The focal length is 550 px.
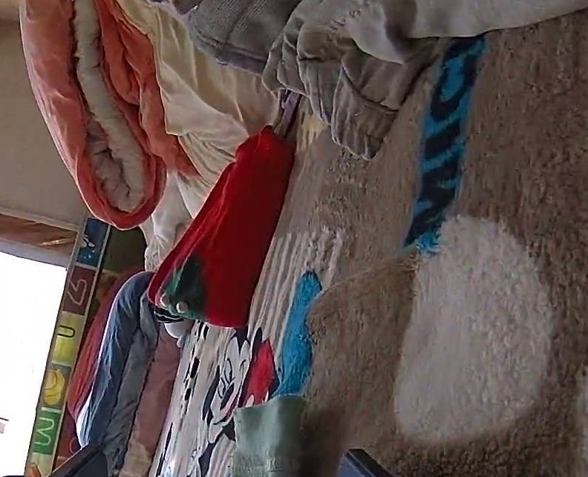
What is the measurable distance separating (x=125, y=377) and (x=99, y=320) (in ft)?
1.382

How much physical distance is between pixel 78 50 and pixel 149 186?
266 millimetres

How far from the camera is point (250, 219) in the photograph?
0.512 metres

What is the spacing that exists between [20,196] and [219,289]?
5.228ft

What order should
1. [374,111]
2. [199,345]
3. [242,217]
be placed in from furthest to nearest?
1. [199,345]
2. [242,217]
3. [374,111]

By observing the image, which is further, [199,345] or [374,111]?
[199,345]

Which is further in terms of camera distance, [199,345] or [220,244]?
[199,345]

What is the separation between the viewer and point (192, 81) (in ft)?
2.139

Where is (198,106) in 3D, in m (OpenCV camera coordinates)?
(-0.114, -0.166, 0.669)

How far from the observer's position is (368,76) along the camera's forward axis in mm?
241

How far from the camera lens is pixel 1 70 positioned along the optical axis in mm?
1824

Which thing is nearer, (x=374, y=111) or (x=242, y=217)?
(x=374, y=111)

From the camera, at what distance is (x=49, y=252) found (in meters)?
1.884

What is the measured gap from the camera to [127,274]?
1.844m

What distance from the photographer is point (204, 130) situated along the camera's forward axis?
27.66 inches

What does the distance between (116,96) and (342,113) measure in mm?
694

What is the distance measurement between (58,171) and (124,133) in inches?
43.86

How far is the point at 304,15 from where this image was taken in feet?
0.796

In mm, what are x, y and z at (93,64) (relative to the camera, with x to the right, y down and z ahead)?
(-313, -292, 827)

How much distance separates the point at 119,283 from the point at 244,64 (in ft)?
5.410

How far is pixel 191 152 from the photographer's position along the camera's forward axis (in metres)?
0.805

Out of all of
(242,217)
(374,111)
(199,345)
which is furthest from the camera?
(199,345)

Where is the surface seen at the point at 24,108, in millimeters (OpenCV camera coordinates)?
(-968, -512, 1837)
